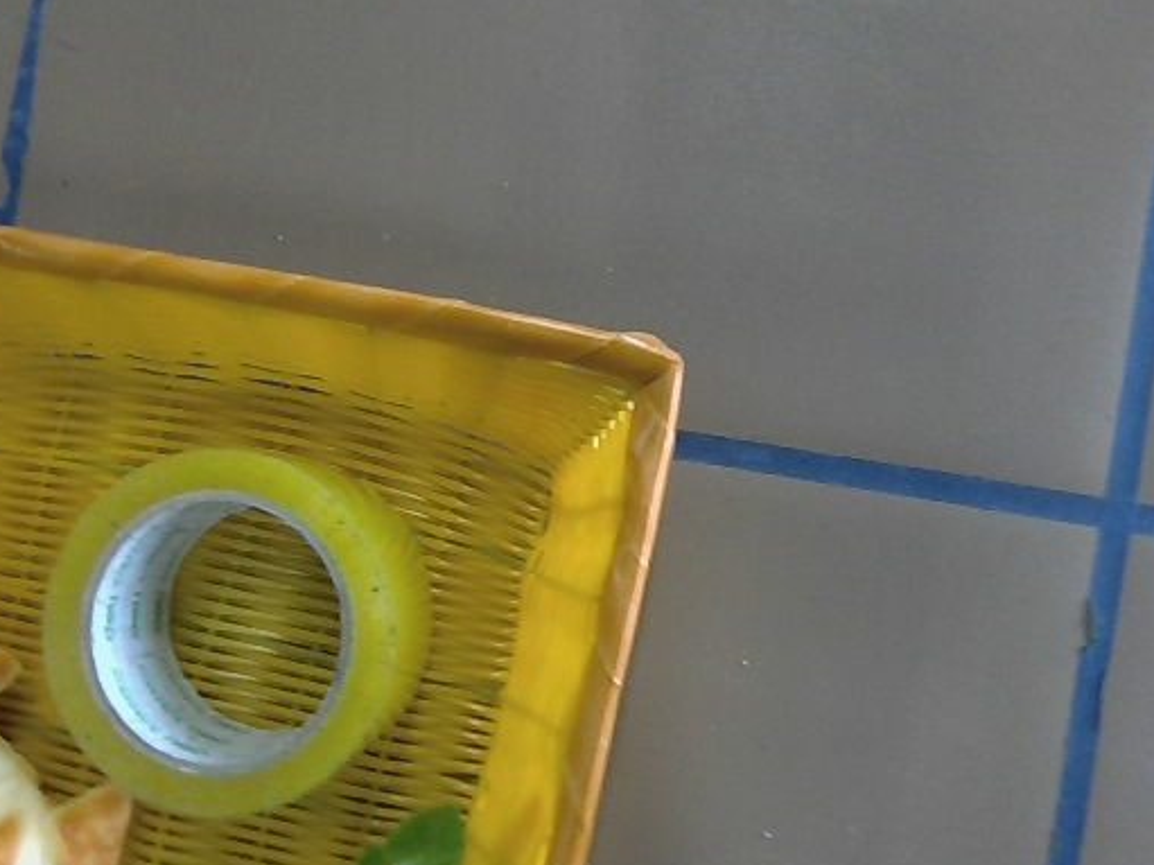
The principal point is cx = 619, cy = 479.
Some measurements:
Input: Can you work out the 3D position of the tape relative to the camera? Please use x right, y down, z forward and give the numbers in mm.
Output: -128, 83, 311
